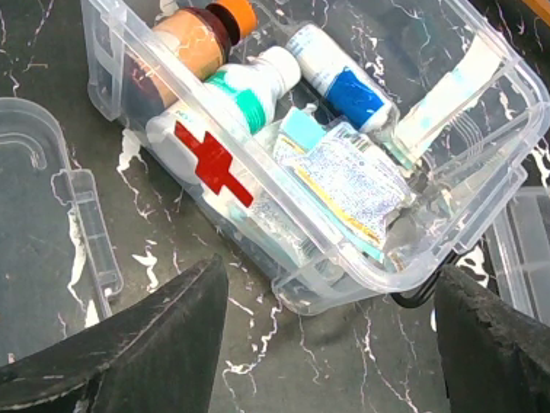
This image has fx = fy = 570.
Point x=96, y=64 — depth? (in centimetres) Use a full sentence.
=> The estimated depth of point x=96, y=64 from the camera is 30.8 centimetres.
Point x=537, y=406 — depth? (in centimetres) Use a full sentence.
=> The estimated depth of point x=537, y=406 from the camera is 7.0 centimetres.
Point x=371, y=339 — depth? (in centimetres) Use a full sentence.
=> The estimated depth of point x=371, y=339 from the camera is 36.3 centimetres.
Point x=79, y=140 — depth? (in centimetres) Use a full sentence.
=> The estimated depth of point x=79, y=140 from the camera is 35.2 centimetres.
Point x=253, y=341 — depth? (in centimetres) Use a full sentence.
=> The estimated depth of point x=253, y=341 from the camera is 34.3 centimetres.
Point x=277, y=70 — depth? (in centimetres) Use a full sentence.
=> The estimated depth of point x=277, y=70 from the camera is 36.1 centimetres.
